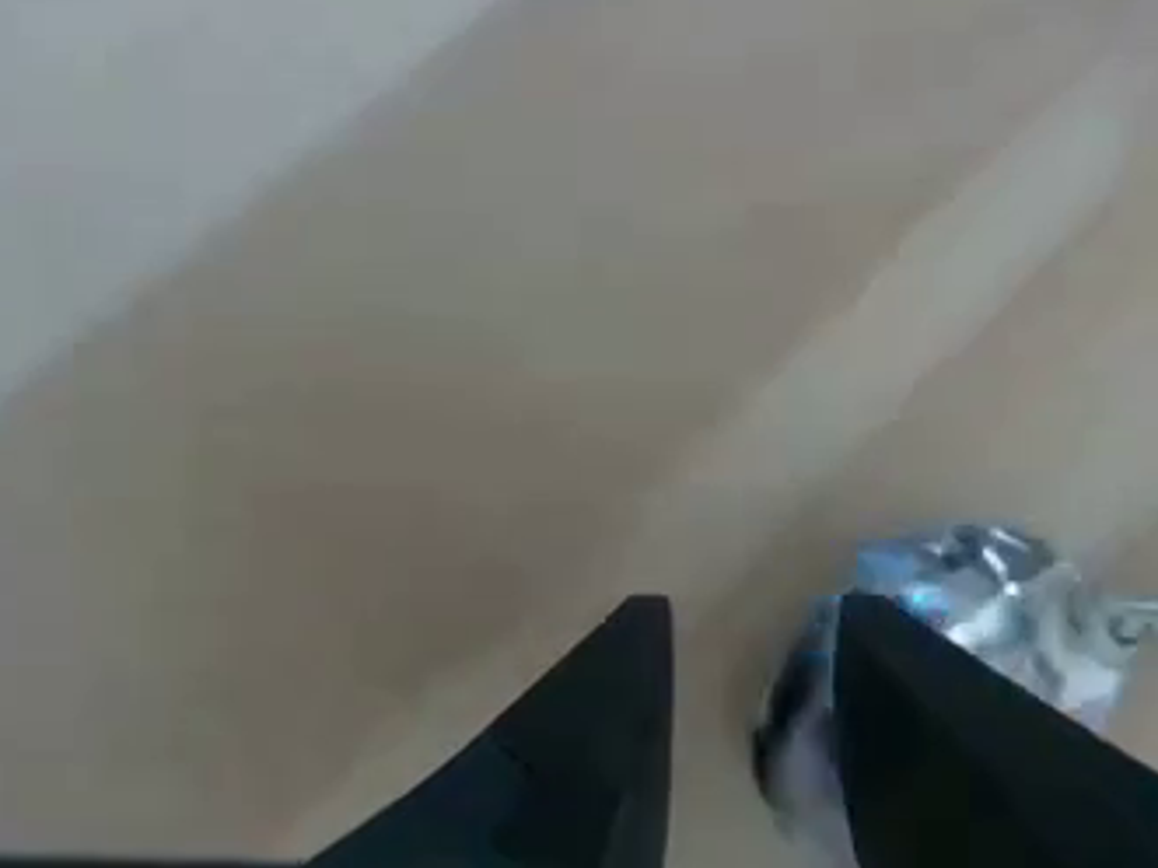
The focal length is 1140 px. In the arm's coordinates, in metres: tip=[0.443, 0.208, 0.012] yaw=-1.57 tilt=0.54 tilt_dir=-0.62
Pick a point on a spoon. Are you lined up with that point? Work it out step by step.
Spoon: pixel (977, 579)
Spot straight below the gripper: (734, 648)
Error right in the image ≈ 0.026 m
Error up in the image ≈ 0.006 m
Image right, in the arm's axes = (cos(yaw), sin(yaw)) = (cos(-1.57), sin(-1.57)) = (0.001, -1.000)
Image up, in the arm's axes = (-sin(yaw), cos(yaw)) = (1.000, 0.001)
Move = error right × image right + error up × image up = 0.026 × (0.001, -1.000) + 0.006 × (1.000, 0.001) = (0.006, -0.026) m
Target = tip + move = (0.443, 0.208) + (0.006, -0.026) = (0.449, 0.182) m
Length of the move = √(0.006² + (-0.026)²) = 0.027 m
Lined up (within 0.02 m)? 0.027 ≥ 0.02, so no
